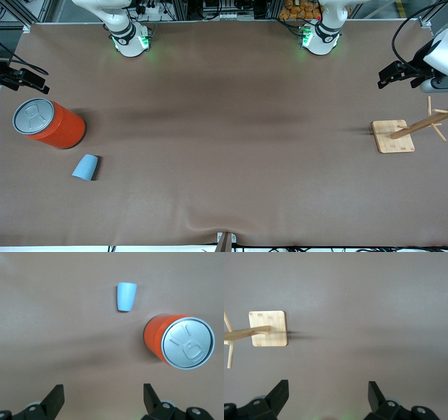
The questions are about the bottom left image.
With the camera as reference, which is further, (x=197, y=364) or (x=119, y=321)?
(x=119, y=321)

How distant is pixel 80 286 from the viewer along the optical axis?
22.95 inches

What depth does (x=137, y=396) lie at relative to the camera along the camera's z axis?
25.97 inches

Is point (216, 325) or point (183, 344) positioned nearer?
point (183, 344)

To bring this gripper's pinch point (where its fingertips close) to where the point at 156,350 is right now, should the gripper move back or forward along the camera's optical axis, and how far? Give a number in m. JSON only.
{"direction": "forward", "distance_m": 0.292}

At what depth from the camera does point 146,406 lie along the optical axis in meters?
0.16

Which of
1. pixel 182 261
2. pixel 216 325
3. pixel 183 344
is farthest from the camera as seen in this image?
pixel 216 325

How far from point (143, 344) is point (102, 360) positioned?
201mm

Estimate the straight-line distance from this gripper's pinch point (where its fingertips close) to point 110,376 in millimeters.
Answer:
500

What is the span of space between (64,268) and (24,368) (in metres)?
0.50

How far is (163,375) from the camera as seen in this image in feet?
2.10

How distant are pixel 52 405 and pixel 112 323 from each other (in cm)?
50.2

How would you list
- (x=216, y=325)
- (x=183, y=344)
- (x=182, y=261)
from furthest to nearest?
(x=216, y=325) → (x=182, y=261) → (x=183, y=344)

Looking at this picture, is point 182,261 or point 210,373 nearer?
point 182,261

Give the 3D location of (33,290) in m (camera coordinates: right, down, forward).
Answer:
(-0.348, -0.202, 0.587)

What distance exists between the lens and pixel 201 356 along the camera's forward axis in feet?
1.37

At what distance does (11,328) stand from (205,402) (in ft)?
3.24

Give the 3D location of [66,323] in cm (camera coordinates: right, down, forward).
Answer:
(-20.9, -5.7, 60.9)

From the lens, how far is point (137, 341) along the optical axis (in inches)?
24.30

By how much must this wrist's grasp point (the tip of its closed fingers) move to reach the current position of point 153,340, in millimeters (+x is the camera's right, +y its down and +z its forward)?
(153, -48, 305)

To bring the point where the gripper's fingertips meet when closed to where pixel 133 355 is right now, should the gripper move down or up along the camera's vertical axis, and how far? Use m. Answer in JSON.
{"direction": "down", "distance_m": 0.029}

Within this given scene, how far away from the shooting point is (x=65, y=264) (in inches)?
22.37

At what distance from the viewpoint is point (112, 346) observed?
0.62 metres

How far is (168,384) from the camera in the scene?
64.7cm

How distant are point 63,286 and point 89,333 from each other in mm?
229

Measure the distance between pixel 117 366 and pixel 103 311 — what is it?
264 mm

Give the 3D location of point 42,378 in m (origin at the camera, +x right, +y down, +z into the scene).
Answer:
(-0.339, 0.202, 0.652)
